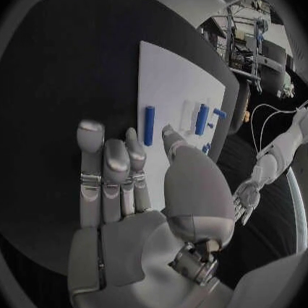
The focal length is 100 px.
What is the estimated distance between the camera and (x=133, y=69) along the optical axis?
4.38 inches

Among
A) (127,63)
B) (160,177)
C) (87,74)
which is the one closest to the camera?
(87,74)

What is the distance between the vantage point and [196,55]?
155mm

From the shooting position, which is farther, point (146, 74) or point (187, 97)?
point (187, 97)

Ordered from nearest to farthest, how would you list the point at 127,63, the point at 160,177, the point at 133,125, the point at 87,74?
the point at 87,74, the point at 127,63, the point at 133,125, the point at 160,177

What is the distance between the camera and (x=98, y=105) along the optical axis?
0.106m

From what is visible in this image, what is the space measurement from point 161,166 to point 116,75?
174mm

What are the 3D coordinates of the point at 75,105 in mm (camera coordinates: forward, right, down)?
(88, -95, -48)

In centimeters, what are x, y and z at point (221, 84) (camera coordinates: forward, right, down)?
(26.9, 24.2, -19.9)

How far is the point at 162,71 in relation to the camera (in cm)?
13.2

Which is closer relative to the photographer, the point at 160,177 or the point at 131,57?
the point at 131,57

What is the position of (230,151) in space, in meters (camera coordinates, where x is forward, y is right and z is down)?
(1.782, 1.703, -0.048)

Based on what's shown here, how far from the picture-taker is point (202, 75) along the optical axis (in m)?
0.190

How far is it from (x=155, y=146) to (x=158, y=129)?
28mm

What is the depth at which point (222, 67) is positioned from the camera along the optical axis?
0.765 ft

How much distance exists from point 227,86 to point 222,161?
1.519 m

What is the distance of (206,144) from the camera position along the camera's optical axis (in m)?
0.366

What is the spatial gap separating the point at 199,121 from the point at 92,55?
0.227 m

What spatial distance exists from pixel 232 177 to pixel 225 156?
1.608 ft

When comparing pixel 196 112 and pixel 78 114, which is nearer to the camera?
pixel 78 114

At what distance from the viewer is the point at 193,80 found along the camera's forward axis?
0.586 feet

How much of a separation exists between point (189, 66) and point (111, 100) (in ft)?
0.522

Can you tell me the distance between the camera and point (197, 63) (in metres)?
0.167
